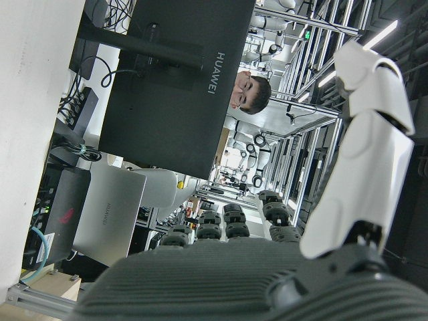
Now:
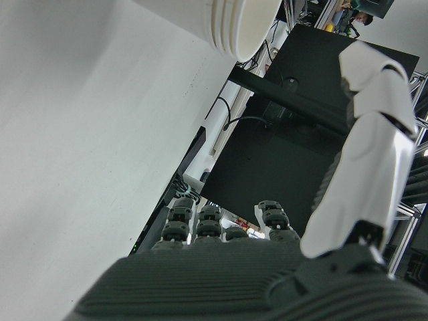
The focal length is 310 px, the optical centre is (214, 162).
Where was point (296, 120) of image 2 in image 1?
[164, 64]
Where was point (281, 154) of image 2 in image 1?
[156, 98]
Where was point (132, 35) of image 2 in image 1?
out of view
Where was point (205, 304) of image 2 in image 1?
on the gripper
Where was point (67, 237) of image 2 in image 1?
out of view
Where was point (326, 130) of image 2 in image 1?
[189, 68]
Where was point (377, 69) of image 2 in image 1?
on the gripper
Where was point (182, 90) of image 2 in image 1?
[12, 71]
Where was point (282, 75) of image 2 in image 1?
[145, 22]
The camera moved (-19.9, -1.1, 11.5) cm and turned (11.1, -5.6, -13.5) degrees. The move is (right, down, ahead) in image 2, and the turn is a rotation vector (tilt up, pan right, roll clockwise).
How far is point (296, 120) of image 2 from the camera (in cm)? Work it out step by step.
Match in image 1: (164, 64)
Lens distortion: small
With the camera's turn undone = (164, 64) rotated by (-11.1, 5.6, 13.5) degrees = (212, 122)
Disparity in x = 212 − 296 = -84 px
Pixels from centre = 212 − 214 = -2 px
Depth = (focal length × move right − pixels from centre × move ahead) ÷ disparity = (310 × (-19.9) − (-2) × 11.5) ÷ (-84) = (-6169 − (-23)) ÷ (-84) = -6146 ÷ (-84) = 73.2 cm
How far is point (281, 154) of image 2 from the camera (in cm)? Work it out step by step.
Match in image 1: (156, 98)
Lens distortion: small
With the camera's turn undone = (156, 98) rotated by (-11.1, 5.6, 13.5) degrees = (197, 151)
Disparity in x = 197 − 281 = -84 px
Pixels from centre = 197 − 214 = -17 px
Depth = (focal length × move right − pixels from centre × move ahead) ÷ disparity = (310 × (-19.9) − (-17) × 11.5) ÷ (-84) = (-6169 − (-195.5)) ÷ (-84) = -5973.5 ÷ (-84) = 71.1 cm
